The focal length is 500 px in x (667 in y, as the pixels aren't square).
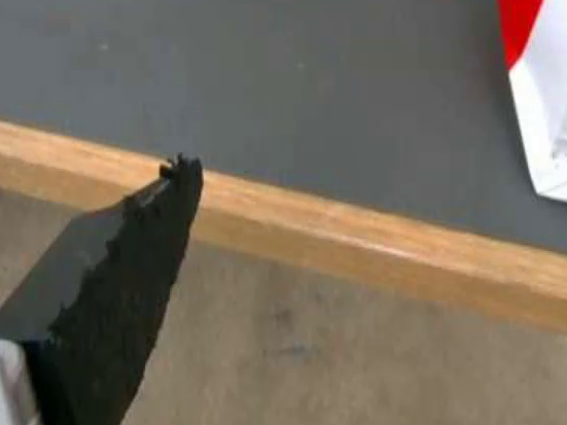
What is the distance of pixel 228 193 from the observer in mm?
237

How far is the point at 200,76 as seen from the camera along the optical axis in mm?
276

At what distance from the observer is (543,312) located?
20.8 centimetres

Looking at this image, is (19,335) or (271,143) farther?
(271,143)

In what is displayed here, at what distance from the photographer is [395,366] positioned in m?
0.969

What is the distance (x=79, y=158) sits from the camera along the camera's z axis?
250mm

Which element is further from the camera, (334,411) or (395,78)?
(334,411)

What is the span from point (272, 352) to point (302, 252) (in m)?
0.780

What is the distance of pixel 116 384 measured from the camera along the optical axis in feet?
0.317

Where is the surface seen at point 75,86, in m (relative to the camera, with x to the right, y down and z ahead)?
(-0.103, -0.048, 0.272)

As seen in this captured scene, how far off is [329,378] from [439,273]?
0.780 meters

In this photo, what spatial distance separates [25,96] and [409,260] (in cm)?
19.7

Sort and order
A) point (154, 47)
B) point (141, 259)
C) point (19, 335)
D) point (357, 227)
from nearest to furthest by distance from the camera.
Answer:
point (19, 335)
point (141, 259)
point (357, 227)
point (154, 47)

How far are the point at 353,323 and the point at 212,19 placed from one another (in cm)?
78.0

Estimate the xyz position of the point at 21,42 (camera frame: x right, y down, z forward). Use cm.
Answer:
(-13.6, -6.8, 28.7)

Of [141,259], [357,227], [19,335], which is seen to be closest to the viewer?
[19,335]

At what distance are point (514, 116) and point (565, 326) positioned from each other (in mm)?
92

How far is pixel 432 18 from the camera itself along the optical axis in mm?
297

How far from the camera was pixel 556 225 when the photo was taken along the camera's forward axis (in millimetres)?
221

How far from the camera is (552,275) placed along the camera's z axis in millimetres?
206

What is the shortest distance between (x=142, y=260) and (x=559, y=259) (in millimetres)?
182

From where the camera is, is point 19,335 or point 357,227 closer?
point 19,335

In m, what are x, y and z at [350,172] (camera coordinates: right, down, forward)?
(0.033, -0.015, 0.244)
